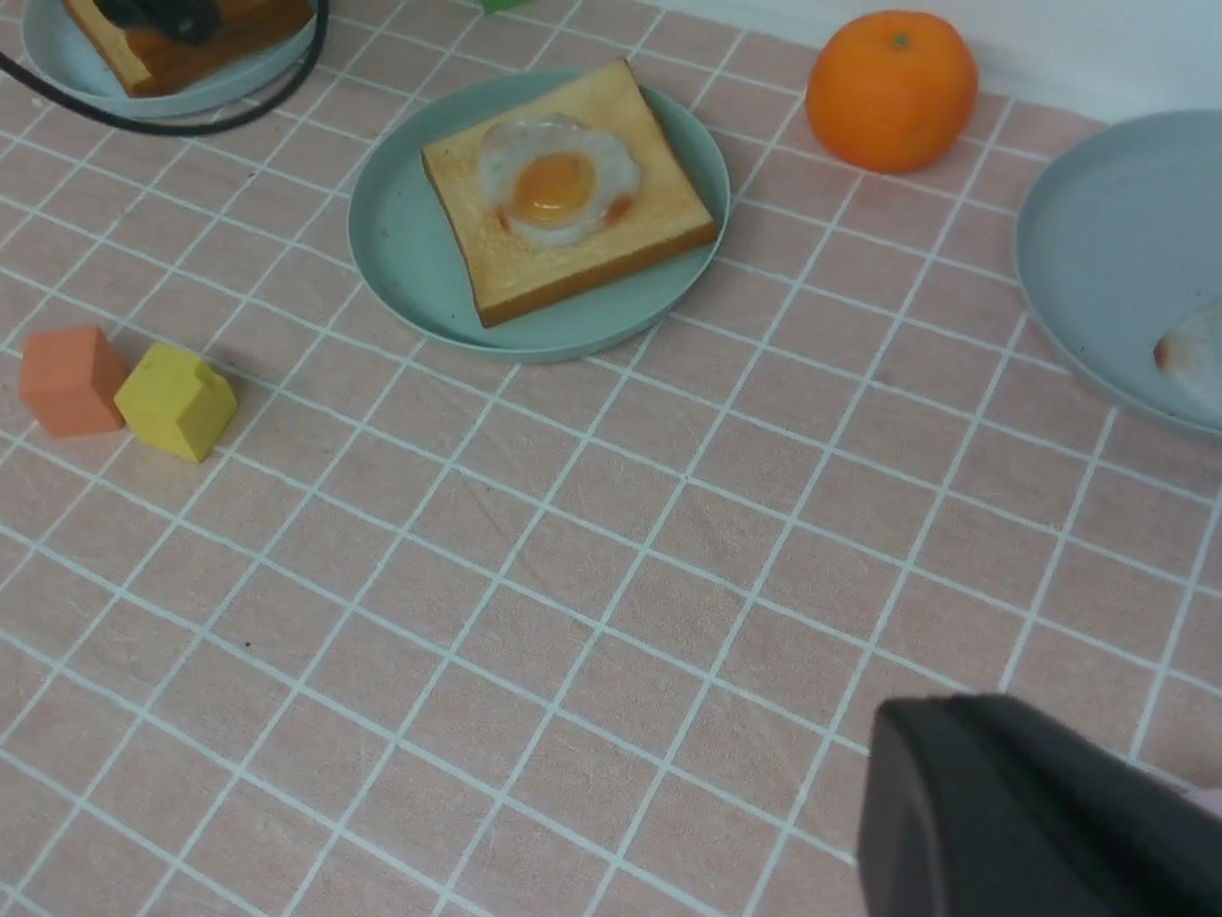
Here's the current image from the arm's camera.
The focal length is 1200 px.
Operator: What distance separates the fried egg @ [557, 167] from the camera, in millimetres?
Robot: 565 mm
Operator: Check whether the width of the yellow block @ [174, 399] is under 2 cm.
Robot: no
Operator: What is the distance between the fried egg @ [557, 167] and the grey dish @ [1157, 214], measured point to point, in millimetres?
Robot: 275 mm
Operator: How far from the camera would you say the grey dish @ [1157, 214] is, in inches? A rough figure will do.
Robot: 22 in
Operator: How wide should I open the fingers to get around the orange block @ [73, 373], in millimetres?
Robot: 47 mm
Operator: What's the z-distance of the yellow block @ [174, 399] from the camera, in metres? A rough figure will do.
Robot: 0.53 m
